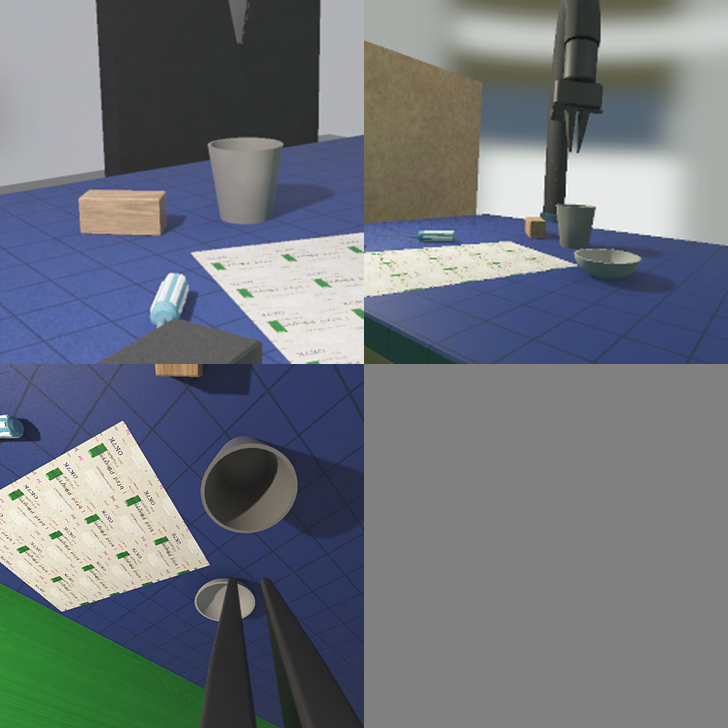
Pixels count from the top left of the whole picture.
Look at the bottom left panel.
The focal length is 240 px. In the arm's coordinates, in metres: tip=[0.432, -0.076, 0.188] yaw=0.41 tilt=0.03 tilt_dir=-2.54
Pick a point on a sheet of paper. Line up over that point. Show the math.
Sheet of paper: pixel (86, 524)
Where the gripper would land: (235, 460)
Error right in the picture ≈ -0.192 m
Error up in the picture ≈ -0.089 m
Picture right, in the arm's axes = (cos(yaw), sin(yaw)) = (cos(0.41), sin(0.41)) = (0.917, 0.399)
Picture up, in the arm's axes = (-sin(yaw), cos(yaw)) = (-0.399, 0.917)
Move = error right × picture right + error up × picture up = -0.192 × (0.917, 0.399) + (-0.089) × (-0.399, 0.917) = (-0.141, -0.158) m
Target = tip + move = (0.432, -0.076) + (-0.141, -0.158) = (0.291, -0.234) m
Distance to move = √((-0.141)² + (-0.158)²) = 0.212 m
Lined up before moving (within 0.02 m)? 0.212 ≥ 0.02, so no
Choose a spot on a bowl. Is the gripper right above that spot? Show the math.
Bowl: pixel (215, 596)
Where the gripper would land: (235, 460)
Error right in the picture ≈ -0.018 m
Error up in the picture ≈ -0.217 m
Picture right, in the arm's axes = (cos(yaw), sin(yaw)) = (cos(0.41), sin(0.41)) = (0.917, 0.399)
Picture up, in the arm's axes = (-sin(yaw), cos(yaw)) = (-0.399, 0.917)
Move = error right × picture right + error up × picture up = -0.018 × (0.917, 0.399) + (-0.217) × (-0.399, 0.917) = (0.070, -0.206) m
Target = tip + move = (0.432, -0.076) + (0.070, -0.206) = (0.502, -0.282) m
Distance to move = √(0.070² + (-0.206)²) = 0.218 m
Lined up (within 0.02 m)? 0.218 ≥ 0.02, so no
